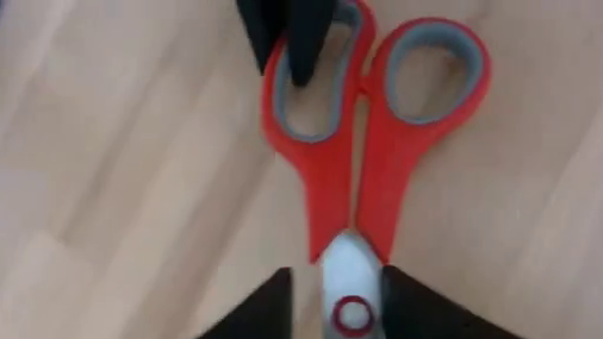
- fingertips to the pivot screw @ (x=352, y=314): 18 mm
